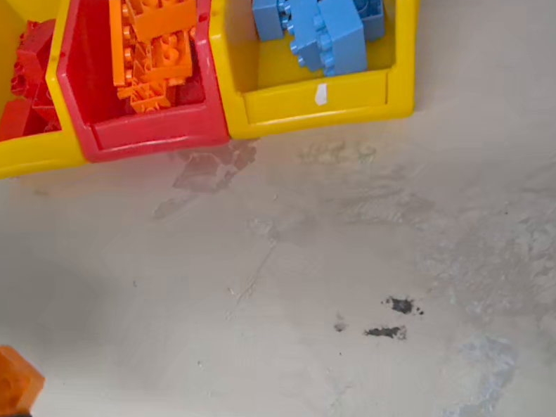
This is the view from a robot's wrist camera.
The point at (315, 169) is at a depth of 35.9 cm.
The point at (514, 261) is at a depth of 30.5 cm.
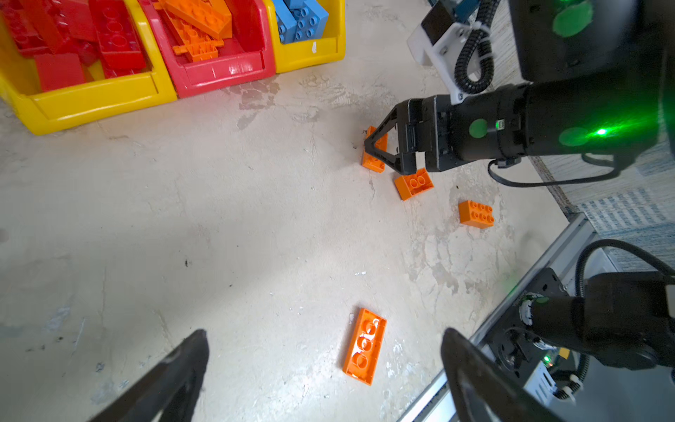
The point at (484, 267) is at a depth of 36.4 cm.
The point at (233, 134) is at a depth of 29.1 cm.
